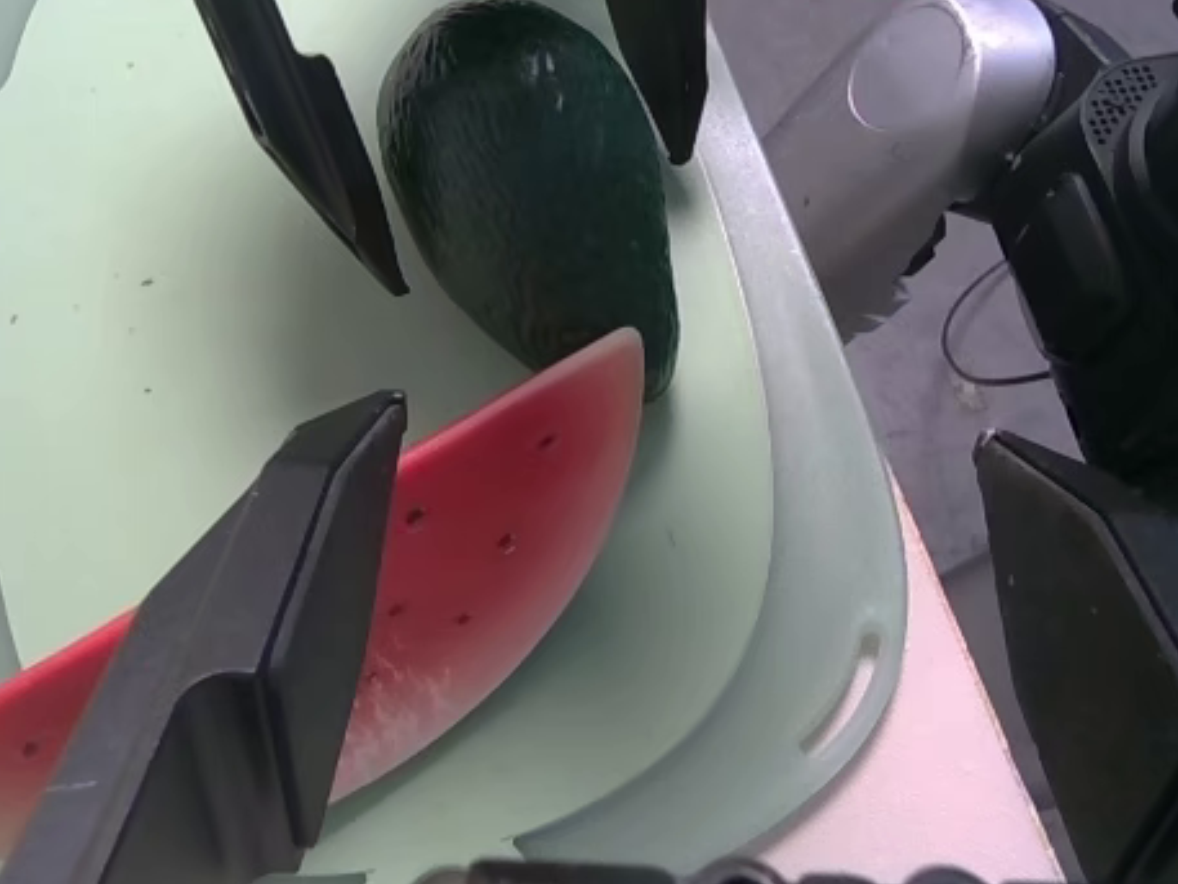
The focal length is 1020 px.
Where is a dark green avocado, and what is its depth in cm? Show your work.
Position in the image: (519, 150)
Endpoints: (406, 216), (660, 188)
Span in pixels = √((660 - 406)² + (216 - 188)²) = 256 px
Physical span ≈ 5.8 cm
Distance from the camera = focal length × physical span / span in pixels = 1020 × 5.8 / 256 = 23.1 cm
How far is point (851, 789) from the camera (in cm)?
20.1
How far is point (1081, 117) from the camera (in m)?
0.42
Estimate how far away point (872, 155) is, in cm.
47.0
